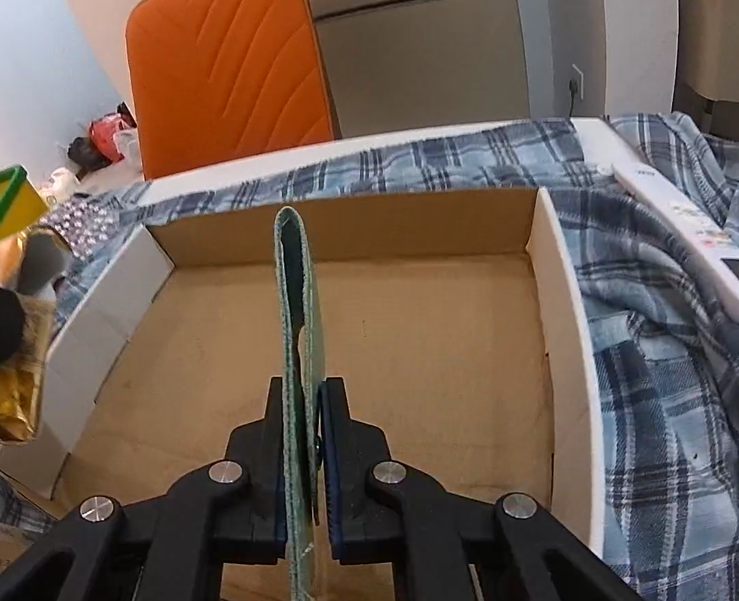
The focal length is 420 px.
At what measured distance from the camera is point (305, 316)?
0.340 ft

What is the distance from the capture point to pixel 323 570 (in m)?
0.129

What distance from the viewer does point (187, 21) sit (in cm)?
43.1

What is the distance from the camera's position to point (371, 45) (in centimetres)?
79.9

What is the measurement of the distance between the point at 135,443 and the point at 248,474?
0.460ft

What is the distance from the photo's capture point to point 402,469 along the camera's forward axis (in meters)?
0.085

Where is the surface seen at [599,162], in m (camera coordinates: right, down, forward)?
(0.163, -0.091, 0.249)

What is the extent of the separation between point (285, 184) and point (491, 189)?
166 mm

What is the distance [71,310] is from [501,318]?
28.6cm

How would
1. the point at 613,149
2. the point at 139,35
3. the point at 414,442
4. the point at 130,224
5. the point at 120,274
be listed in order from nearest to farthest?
the point at 414,442, the point at 120,274, the point at 613,149, the point at 130,224, the point at 139,35

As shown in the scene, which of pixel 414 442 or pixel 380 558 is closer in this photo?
pixel 380 558

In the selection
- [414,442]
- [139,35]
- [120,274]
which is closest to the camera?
[414,442]

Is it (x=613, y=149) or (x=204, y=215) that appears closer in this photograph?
(x=204, y=215)

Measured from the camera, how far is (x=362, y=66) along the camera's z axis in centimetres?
83.9

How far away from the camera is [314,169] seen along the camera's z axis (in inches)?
11.92

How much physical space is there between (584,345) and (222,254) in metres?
0.209

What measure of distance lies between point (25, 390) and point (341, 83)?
3.120ft

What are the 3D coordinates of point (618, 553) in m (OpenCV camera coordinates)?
(0.092, 0.089, 0.110)

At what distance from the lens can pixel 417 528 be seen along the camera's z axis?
0.068 m

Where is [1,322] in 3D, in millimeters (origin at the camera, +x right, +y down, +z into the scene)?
(-83, 6, 69)

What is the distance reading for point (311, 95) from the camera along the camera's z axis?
0.428m

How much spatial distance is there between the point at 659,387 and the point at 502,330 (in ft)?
0.259

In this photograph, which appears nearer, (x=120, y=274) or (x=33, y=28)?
(x=120, y=274)
